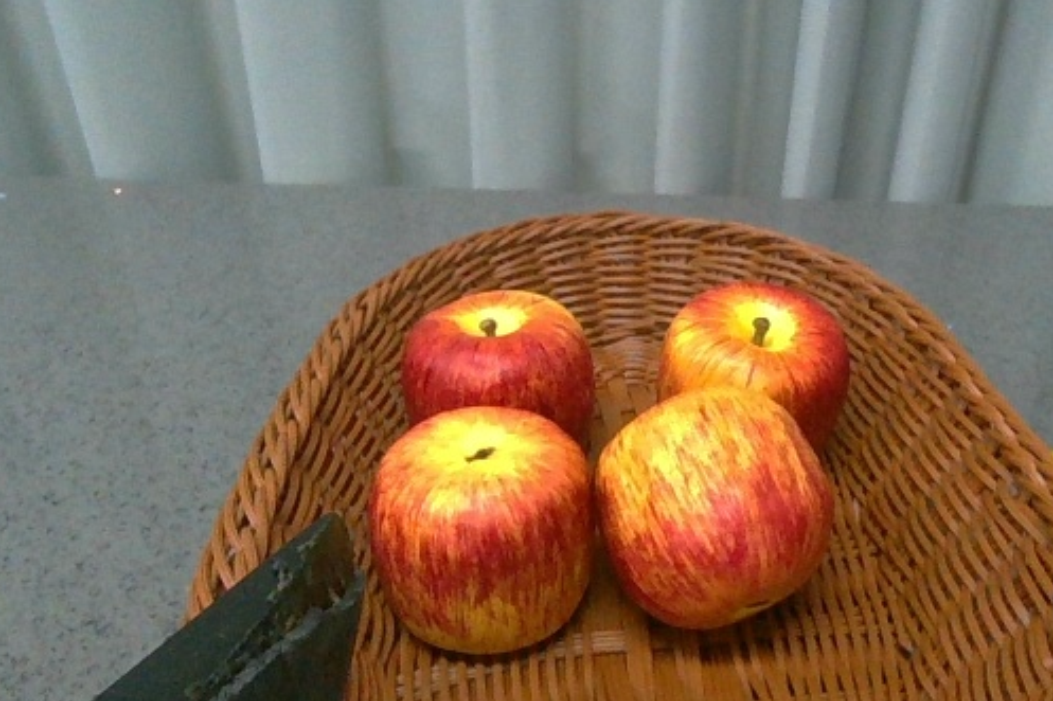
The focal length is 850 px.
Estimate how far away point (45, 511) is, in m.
0.326
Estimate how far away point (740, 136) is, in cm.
65.3
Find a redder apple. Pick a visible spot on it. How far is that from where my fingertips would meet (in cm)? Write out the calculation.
Where the fingertips would meet: pixel (690, 527), depth: about 10.2 cm
Redder apple: pixel (482, 505), depth: about 22.7 cm
Ahead = object depth - fingertip depth = 22.7 - 10.2 = 12.5 cm
Right of the fingertips: about -4.5 cm
Down from the fingertips: about 2.0 cm
Distance = sqrt(ahead^2 + right^2 + down^2) = sqrt(12.5^2 + (-4.5)^2 + 2.0^2) = 13.4 cm
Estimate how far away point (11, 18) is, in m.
0.625
